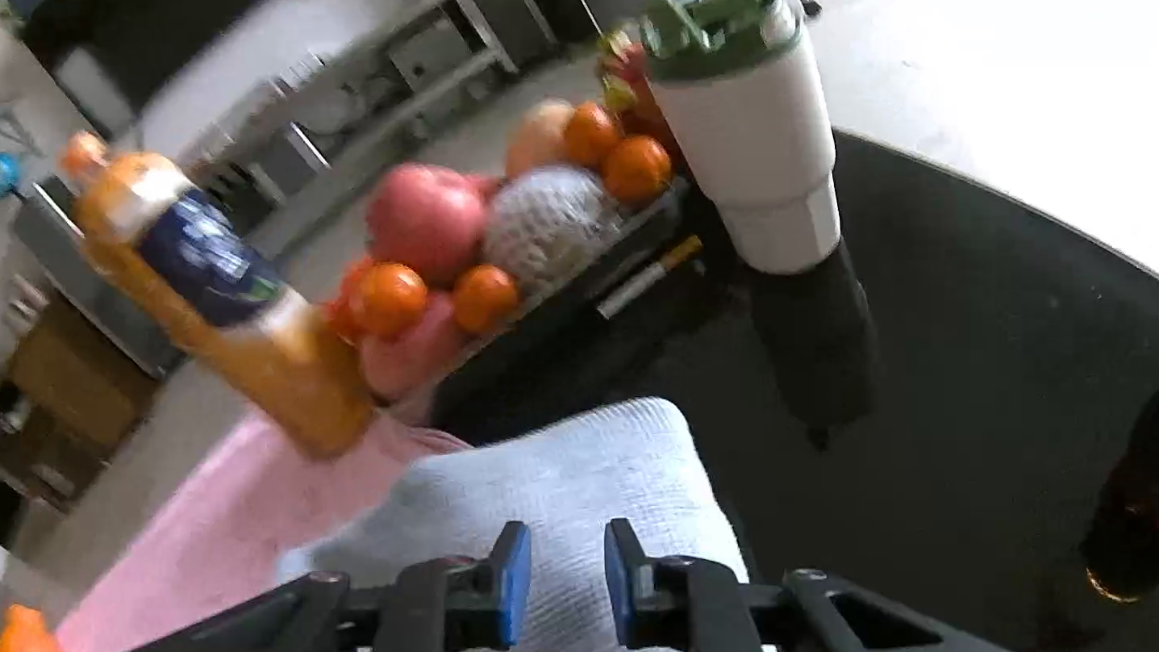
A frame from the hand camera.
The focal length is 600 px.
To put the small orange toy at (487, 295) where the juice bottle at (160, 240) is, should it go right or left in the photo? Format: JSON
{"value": "left"}

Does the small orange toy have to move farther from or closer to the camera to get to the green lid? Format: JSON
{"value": "closer"}

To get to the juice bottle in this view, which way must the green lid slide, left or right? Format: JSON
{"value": "left"}

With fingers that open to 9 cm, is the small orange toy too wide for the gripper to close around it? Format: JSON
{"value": false}

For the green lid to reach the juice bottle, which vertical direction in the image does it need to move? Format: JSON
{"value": "down"}

